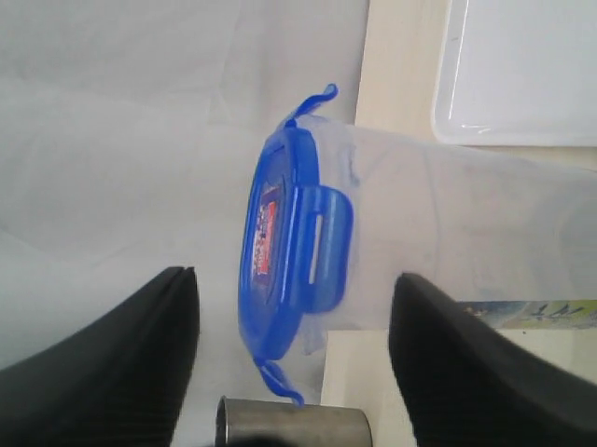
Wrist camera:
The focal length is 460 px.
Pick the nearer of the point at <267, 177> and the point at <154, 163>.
The point at <267, 177>.
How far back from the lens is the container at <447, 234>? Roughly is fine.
Approximately 0.15 m.
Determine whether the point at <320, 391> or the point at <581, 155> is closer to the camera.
The point at <581, 155>.
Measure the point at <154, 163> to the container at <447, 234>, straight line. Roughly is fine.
Approximately 0.46 m.
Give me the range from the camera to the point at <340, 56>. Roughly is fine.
Approximately 0.59 m.
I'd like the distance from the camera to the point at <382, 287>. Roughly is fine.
Approximately 0.14 m.
